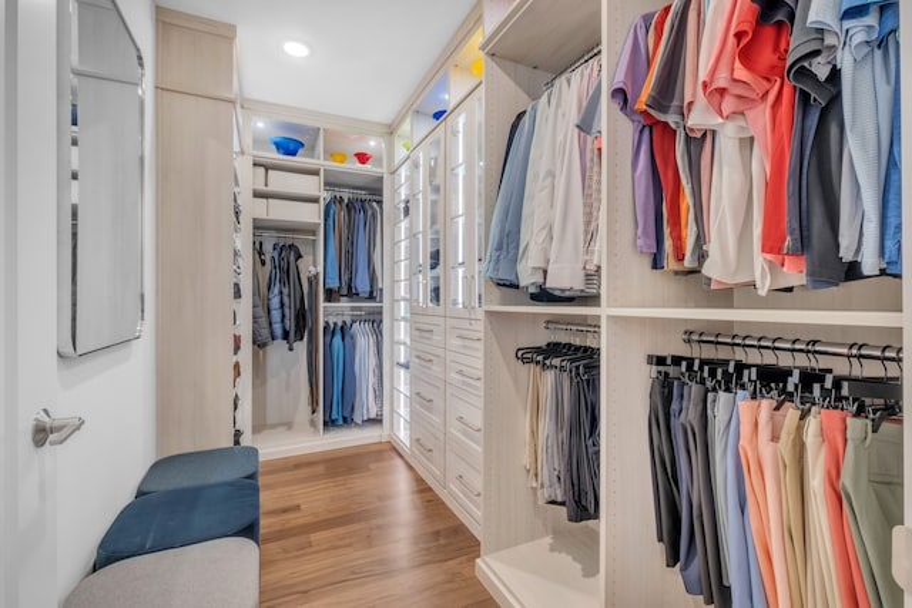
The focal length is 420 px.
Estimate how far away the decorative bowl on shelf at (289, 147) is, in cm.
304.3
